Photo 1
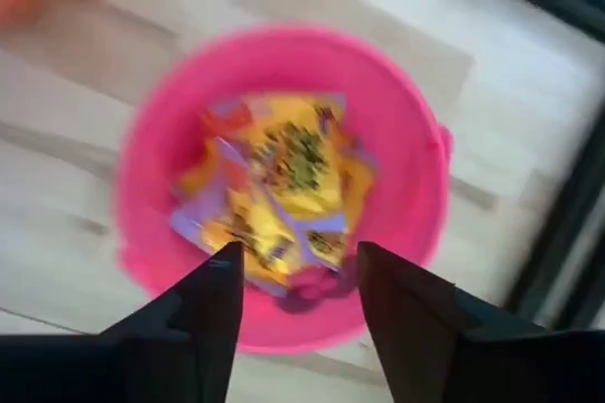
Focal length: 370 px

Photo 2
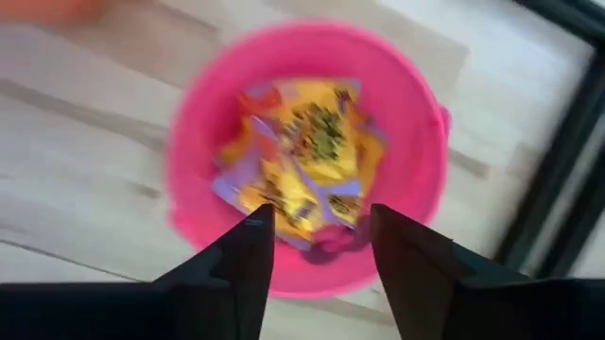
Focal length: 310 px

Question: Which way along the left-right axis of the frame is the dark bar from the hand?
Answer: right

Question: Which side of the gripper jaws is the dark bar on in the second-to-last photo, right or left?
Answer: right

